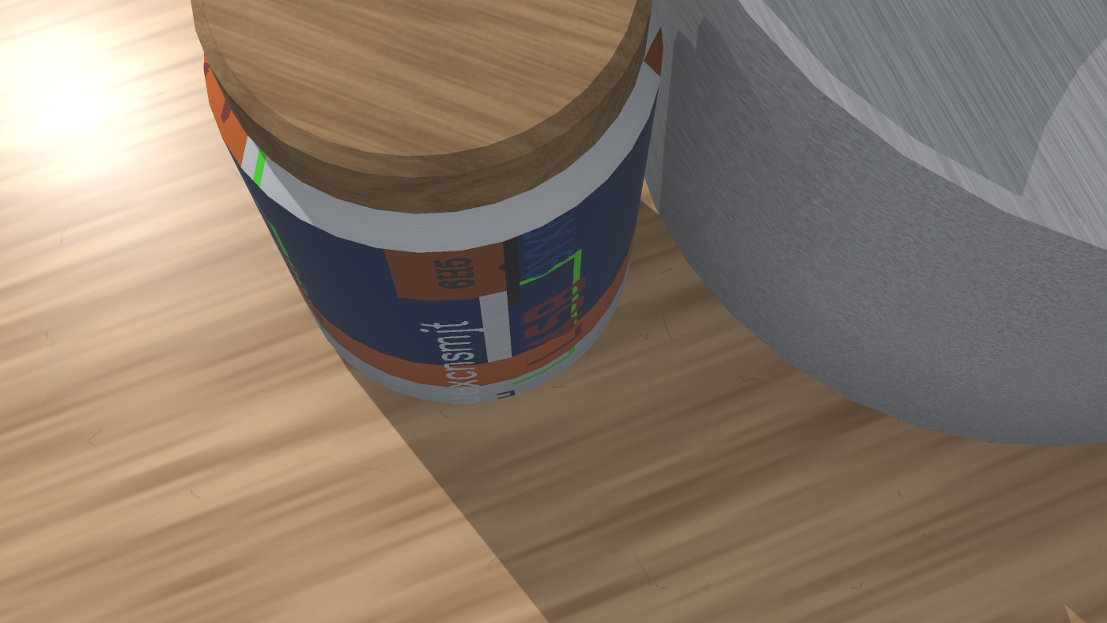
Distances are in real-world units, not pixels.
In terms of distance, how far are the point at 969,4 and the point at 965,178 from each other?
0.433 ft

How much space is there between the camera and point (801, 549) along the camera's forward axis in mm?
244

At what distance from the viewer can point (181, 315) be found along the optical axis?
26.0cm

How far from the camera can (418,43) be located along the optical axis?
164 millimetres

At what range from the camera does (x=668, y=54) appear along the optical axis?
0.711 feet

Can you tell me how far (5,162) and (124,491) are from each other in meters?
0.079

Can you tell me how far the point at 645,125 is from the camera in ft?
0.603

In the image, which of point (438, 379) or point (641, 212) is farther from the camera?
point (641, 212)

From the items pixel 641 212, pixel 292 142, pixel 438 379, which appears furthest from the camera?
pixel 641 212

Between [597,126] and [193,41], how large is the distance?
0.146 meters

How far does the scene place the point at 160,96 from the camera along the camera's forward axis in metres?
0.277

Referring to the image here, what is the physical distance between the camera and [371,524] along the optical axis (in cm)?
24.6

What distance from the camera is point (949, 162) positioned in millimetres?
167

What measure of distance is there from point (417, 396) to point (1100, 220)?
146 millimetres

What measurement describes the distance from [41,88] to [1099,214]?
228mm

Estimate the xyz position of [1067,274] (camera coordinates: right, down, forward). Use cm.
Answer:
(7.0, -0.5, 17.3)

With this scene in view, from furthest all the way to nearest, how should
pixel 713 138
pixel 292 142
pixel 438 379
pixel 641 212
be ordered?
pixel 641 212
pixel 438 379
pixel 713 138
pixel 292 142

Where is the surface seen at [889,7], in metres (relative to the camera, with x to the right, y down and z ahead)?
(0.075, -0.067, 0.282)

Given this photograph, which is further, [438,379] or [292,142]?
[438,379]

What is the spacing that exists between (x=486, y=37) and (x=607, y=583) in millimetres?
118

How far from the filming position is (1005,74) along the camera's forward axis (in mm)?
276

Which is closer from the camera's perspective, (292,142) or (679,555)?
(292,142)

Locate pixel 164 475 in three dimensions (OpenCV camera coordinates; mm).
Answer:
(-76, 32, 249)
